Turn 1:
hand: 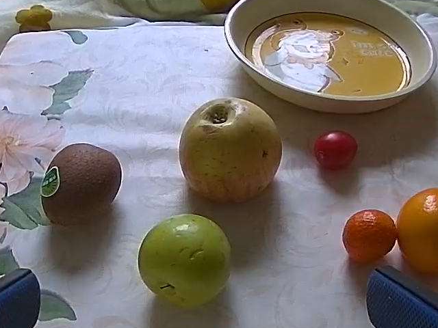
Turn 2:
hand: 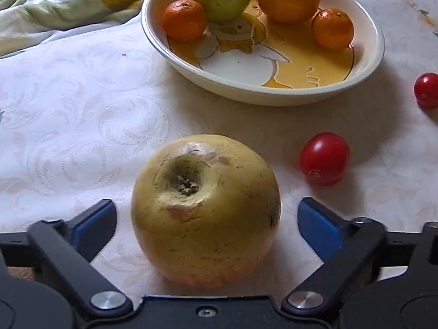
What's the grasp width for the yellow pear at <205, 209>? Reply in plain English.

Looks like 5.8 centimeters.

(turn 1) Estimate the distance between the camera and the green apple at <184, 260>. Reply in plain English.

Depth: 26.6 centimeters.

